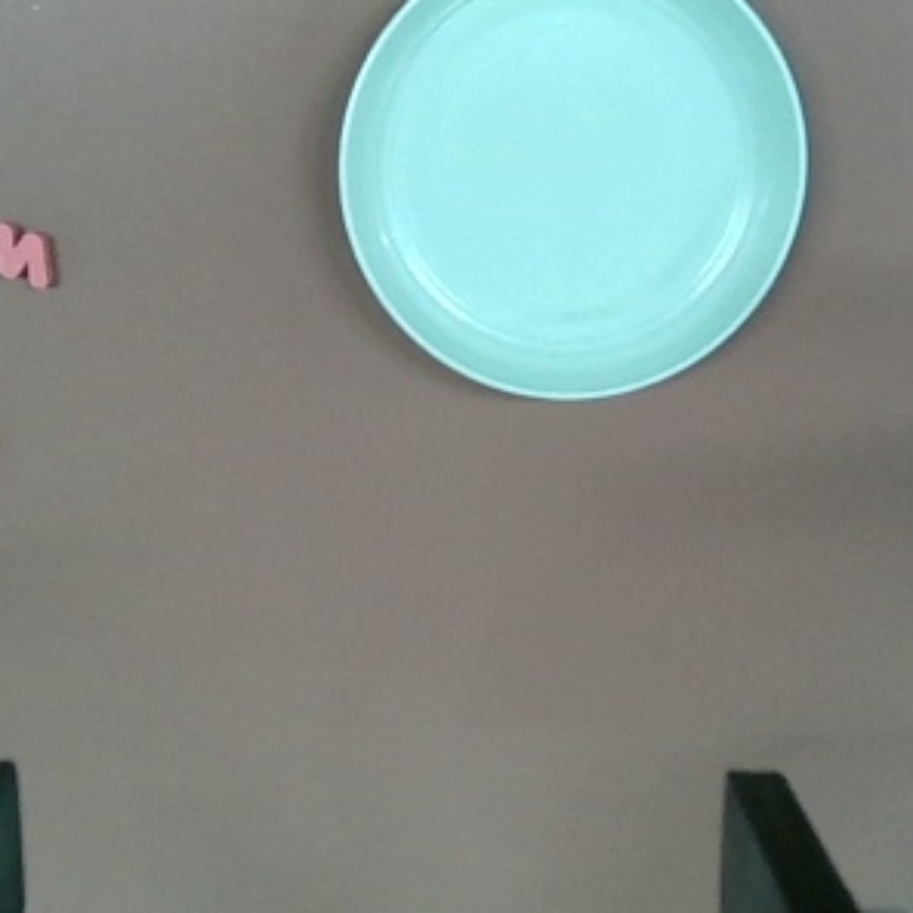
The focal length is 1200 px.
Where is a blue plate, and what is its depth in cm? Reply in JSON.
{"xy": [572, 165], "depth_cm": 52.8}
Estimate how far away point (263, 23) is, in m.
0.518
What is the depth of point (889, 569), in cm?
58.2
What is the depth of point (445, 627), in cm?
59.1
